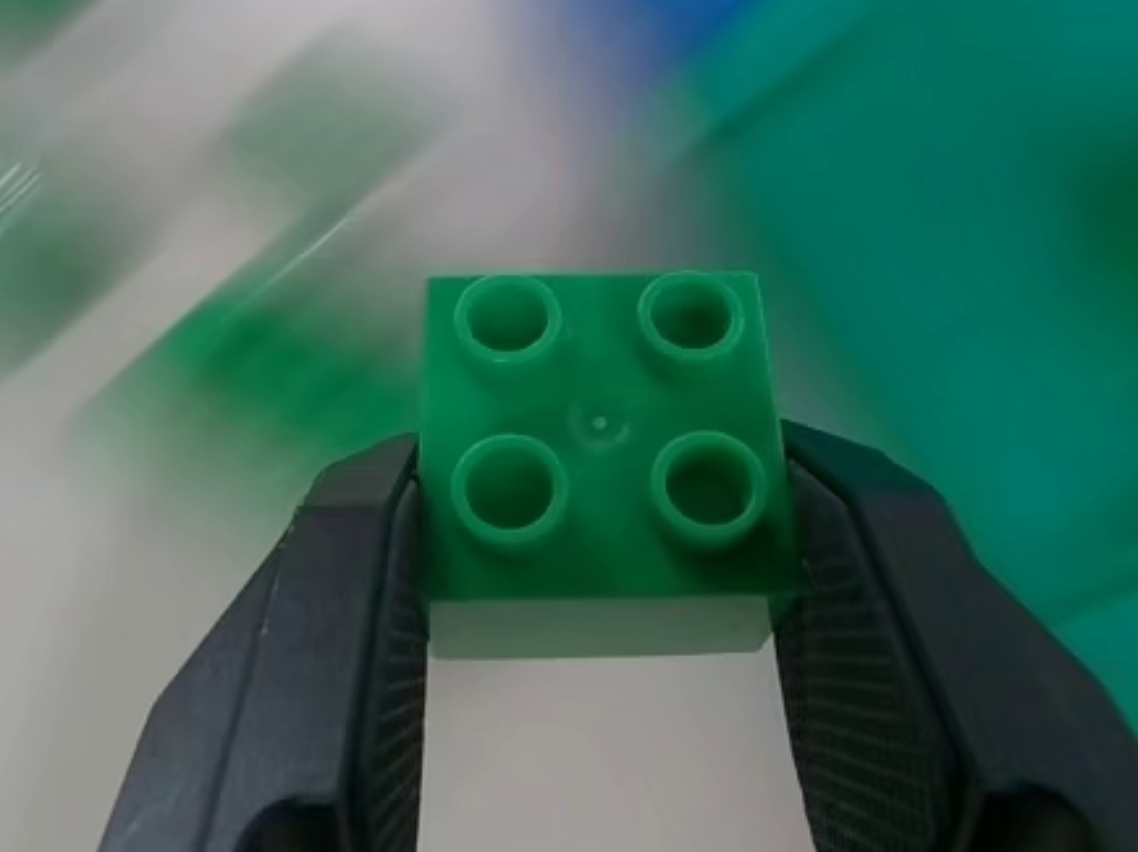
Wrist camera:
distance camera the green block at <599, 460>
87 millimetres
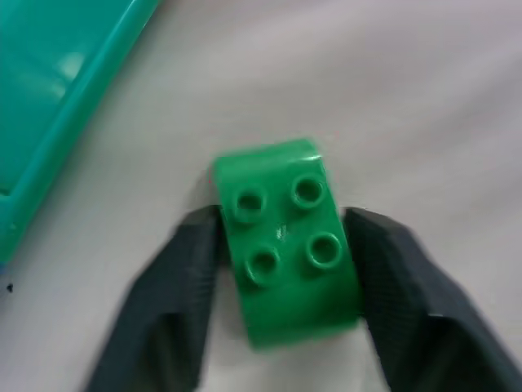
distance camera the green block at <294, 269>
84 millimetres
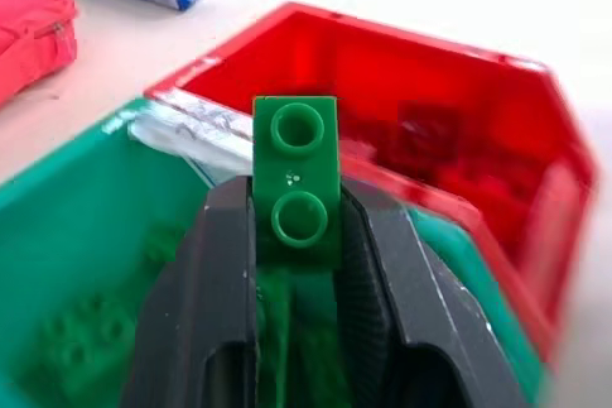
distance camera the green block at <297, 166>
90 millimetres
